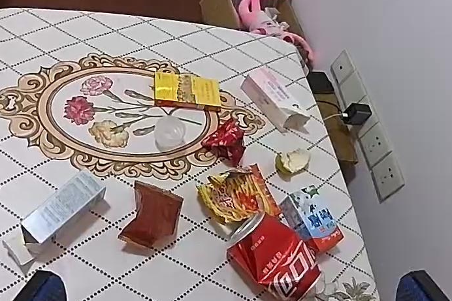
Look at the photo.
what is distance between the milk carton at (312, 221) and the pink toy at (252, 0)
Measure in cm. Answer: 96.8 cm
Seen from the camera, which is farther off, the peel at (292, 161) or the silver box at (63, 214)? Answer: the peel
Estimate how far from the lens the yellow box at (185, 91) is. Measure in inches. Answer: 22.5 in
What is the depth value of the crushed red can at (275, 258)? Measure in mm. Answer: 446 mm
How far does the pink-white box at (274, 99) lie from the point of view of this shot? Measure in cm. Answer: 59.7 cm
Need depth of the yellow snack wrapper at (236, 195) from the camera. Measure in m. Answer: 0.509 m
